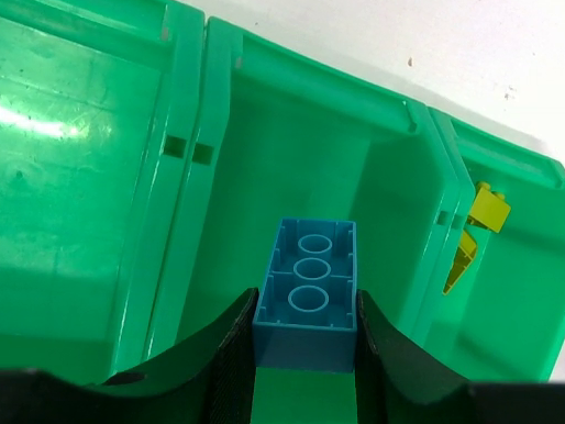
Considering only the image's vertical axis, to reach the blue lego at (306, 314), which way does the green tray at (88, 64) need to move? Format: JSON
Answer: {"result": "down"}
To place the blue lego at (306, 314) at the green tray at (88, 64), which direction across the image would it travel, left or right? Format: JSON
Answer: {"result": "left"}
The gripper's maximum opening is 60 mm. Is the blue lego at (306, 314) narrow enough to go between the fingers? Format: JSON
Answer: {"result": true}
